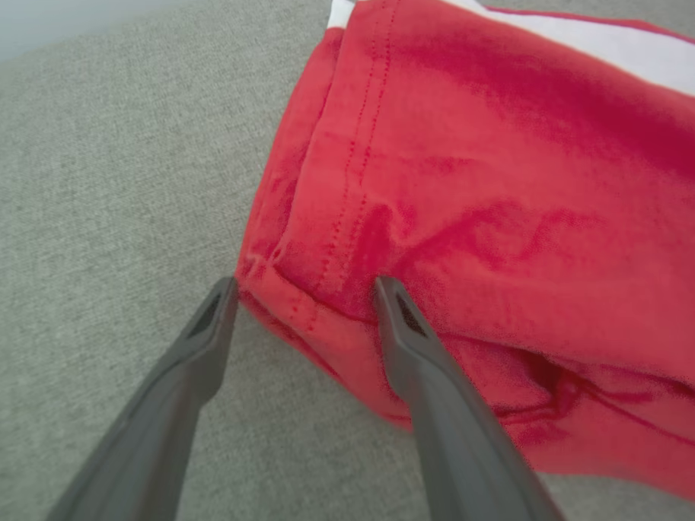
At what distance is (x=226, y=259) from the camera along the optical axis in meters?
0.111

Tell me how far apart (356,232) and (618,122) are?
94 millimetres

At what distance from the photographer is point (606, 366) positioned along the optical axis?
10.0cm

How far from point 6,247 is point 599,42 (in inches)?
8.88

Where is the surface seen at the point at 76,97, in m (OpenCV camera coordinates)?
(-0.112, -0.068, 0.139)

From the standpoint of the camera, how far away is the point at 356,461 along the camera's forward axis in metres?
0.093

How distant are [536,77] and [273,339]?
117 millimetres

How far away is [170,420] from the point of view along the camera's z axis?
6.3 centimetres

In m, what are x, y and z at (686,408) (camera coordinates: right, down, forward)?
(0.084, 0.037, 0.101)

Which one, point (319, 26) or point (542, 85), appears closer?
point (542, 85)

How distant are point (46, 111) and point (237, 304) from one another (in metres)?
0.126

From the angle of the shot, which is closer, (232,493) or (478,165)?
(232,493)

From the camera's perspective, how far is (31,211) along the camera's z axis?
0.382 feet

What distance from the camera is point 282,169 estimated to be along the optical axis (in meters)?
0.117

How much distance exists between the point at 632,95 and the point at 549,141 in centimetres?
2.7

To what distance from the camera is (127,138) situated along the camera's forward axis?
0.423 ft

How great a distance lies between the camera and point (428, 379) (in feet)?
0.245

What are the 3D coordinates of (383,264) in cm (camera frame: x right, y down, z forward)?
(0.9, 0.1, 10.4)

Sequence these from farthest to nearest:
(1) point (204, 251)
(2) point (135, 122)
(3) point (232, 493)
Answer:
(2) point (135, 122)
(1) point (204, 251)
(3) point (232, 493)

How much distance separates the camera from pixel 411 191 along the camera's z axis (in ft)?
0.372

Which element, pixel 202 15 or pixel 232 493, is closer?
pixel 232 493

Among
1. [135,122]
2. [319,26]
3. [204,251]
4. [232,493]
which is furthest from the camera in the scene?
[319,26]

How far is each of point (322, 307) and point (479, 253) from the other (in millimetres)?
47
